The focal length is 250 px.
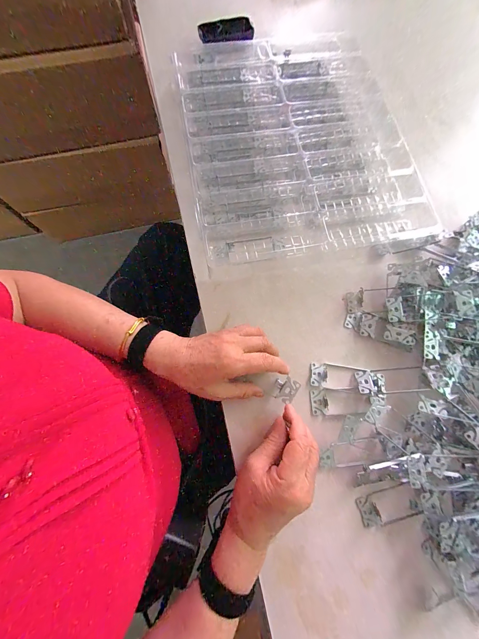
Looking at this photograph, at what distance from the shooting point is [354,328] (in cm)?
37.2

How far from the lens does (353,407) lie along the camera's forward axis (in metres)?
0.34

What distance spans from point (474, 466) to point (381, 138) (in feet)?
1.62

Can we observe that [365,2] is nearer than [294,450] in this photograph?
No

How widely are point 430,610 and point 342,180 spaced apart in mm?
575

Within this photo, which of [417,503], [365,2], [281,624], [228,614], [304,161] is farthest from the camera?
[365,2]

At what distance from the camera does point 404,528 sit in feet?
1.00

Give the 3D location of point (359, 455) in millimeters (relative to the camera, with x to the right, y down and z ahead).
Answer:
(158, 179, 325)

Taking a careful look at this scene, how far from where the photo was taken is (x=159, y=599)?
10.23 inches

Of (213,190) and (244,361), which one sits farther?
(213,190)

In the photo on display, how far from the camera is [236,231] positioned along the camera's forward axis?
37.4cm

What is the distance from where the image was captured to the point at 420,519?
0.30 metres

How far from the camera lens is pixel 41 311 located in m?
0.29

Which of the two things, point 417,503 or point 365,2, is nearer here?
point 417,503

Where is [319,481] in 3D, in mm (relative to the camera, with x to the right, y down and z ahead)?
(104, 211, 321)

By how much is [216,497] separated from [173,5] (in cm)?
102.4

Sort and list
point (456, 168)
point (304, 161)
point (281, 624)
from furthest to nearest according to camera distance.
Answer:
point (456, 168) → point (304, 161) → point (281, 624)

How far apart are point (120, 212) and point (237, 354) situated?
0.24 meters

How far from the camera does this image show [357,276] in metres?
0.40

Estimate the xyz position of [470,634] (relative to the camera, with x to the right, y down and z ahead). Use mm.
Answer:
(263, 359, 281)

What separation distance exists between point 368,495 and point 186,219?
1.505ft

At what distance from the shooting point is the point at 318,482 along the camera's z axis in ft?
1.05

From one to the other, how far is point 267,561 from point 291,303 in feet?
1.08
